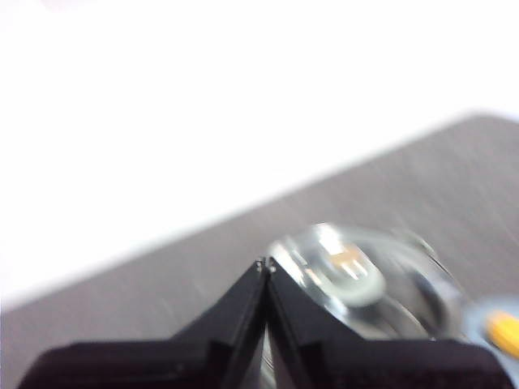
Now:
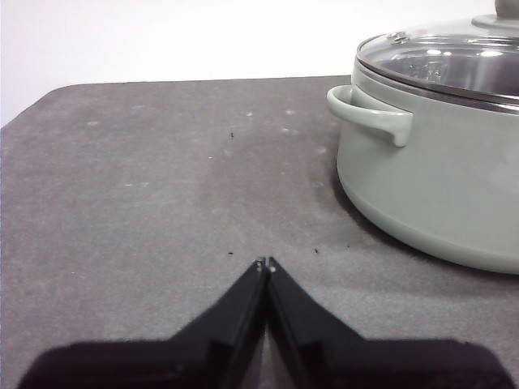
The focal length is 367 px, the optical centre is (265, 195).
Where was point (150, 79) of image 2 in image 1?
[53, 279]
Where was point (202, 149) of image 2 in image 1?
hidden
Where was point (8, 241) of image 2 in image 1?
out of view
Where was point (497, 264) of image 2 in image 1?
out of view
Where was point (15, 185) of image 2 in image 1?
out of view
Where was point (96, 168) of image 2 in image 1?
out of view
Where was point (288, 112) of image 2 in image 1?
[195, 288]
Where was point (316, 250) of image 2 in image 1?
out of view
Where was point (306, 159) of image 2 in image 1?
hidden
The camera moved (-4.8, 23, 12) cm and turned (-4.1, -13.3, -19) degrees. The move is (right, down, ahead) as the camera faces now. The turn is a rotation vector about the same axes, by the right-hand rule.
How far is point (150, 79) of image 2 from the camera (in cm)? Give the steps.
Same point in image 1: (53, 279)
Lens distortion: small
With the camera's turn undone = (53, 279) rotated by (4.1, 13.3, 19) degrees = (145, 193)
Parallax in y = 193 - 79 = 114 px
Pixels from centre = 193 - 195 = -2 px
Depth = (focal length * move down - pixels from centre * move ahead) / parallax = (367 * 23 - (-2) * 12) / 114 = (8441 - (-24)) / 114 = 8465 / 114 = 74.3 cm
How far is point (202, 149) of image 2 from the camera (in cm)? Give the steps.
Same point in image 1: hidden, so can't triangulate
Depth ~ 48.1 cm
